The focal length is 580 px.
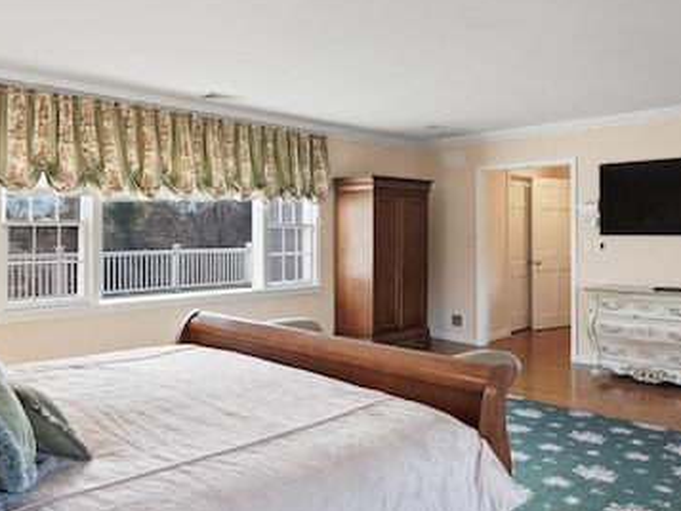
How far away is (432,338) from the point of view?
23.5ft

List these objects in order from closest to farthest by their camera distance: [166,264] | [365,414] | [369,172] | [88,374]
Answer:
[365,414], [88,374], [166,264], [369,172]

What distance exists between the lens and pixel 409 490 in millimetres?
1626

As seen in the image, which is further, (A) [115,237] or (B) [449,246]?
(B) [449,246]

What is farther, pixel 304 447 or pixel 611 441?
pixel 611 441

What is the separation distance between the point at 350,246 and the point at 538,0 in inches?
146

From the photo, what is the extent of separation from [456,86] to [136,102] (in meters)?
2.55

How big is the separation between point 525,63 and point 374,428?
9.67 ft

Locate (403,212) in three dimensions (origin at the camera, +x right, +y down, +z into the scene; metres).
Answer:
(0.70, -0.48, 6.33)

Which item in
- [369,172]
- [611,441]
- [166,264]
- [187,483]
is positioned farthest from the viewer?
[369,172]

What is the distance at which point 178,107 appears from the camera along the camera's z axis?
4.96m

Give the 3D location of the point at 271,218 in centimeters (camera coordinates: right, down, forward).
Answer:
(-68, -38, 591)

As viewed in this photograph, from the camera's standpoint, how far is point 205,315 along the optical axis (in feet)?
11.3

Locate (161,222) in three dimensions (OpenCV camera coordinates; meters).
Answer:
(-1.55, -0.30, 5.18)

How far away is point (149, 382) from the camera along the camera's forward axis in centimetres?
242

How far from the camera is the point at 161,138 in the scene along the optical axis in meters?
4.86

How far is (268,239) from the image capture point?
5832mm

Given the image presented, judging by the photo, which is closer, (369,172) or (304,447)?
(304,447)

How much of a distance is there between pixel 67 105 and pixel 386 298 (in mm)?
3452

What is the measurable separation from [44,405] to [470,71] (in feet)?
11.0

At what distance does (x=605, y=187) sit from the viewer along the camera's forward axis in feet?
18.2

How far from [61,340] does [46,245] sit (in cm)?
72

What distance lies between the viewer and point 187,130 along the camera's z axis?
5.00m
